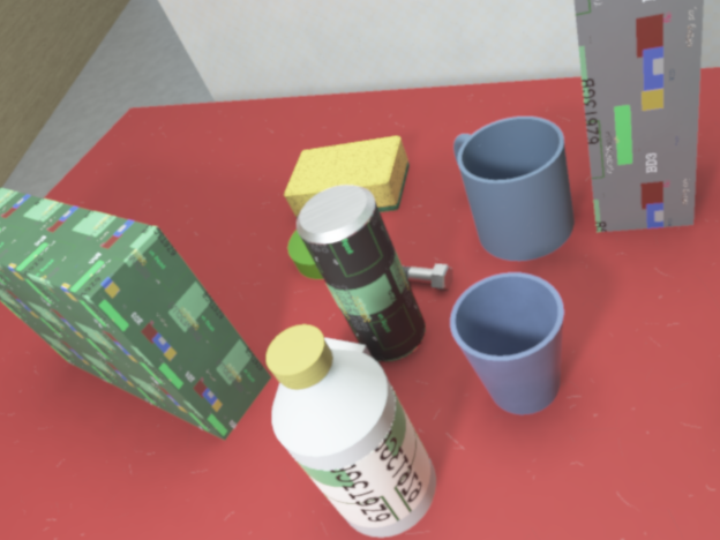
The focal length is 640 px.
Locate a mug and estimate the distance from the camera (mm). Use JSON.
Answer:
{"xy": [524, 202], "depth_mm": 464}

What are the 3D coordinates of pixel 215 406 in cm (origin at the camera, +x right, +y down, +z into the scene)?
(-10.4, 9.9, 46.6)

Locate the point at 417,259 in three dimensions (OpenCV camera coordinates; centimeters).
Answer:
(4.9, -0.9, 54.8)

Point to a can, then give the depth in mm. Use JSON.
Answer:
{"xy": [362, 270], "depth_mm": 411}

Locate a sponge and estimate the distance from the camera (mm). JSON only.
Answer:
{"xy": [353, 167], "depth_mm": 608}

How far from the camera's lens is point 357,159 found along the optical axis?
0.61 meters

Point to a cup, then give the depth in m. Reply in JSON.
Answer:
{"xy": [512, 329], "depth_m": 0.426}

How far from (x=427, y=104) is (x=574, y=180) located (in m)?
0.22

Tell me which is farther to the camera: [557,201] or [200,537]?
[557,201]

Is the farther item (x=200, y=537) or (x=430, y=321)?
(x=430, y=321)

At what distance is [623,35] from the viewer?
1.257 feet

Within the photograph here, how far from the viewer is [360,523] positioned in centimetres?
37.9

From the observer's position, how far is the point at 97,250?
15.88 inches

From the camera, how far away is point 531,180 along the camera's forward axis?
1.481 feet

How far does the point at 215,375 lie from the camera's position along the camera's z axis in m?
0.46

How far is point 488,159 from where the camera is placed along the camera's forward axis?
52.4cm

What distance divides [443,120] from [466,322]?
0.34 metres

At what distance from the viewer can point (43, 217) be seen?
0.46m

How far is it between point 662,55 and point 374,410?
273 mm

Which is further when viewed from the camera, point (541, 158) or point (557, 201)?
point (541, 158)
